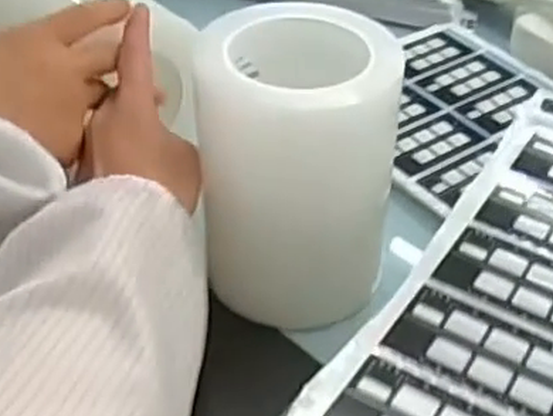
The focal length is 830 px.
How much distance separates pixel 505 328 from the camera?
14.22 inches

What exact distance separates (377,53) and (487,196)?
10.1 cm

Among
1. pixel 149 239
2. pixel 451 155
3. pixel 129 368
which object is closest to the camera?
pixel 129 368

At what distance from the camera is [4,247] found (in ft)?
1.36

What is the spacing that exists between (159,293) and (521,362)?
0.559 feet

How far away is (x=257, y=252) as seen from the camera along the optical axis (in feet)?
1.62

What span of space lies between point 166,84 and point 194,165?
3.67 inches

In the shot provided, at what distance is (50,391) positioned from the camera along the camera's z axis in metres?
0.34

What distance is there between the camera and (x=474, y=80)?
0.71 metres

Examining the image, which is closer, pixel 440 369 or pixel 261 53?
pixel 440 369

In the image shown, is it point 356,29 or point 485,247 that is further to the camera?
point 356,29

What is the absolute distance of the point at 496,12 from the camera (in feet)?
2.78

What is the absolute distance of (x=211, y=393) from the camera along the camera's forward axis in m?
0.49

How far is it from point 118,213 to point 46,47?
0.397 ft

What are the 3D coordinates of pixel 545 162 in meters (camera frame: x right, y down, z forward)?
(0.151, -0.026, 0.452)

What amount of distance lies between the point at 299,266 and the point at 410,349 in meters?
0.15

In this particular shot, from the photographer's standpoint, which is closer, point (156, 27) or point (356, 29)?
point (356, 29)

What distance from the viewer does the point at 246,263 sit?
19.72 inches

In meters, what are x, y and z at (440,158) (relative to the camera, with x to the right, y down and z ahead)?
(0.126, -0.038, 0.625)

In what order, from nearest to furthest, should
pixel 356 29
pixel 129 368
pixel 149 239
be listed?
pixel 129 368 < pixel 149 239 < pixel 356 29

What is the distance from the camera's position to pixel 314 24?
47.3cm

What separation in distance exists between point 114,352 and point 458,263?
0.538 ft

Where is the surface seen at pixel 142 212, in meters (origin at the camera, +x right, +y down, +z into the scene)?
(-0.066, 0.002, 0.419)
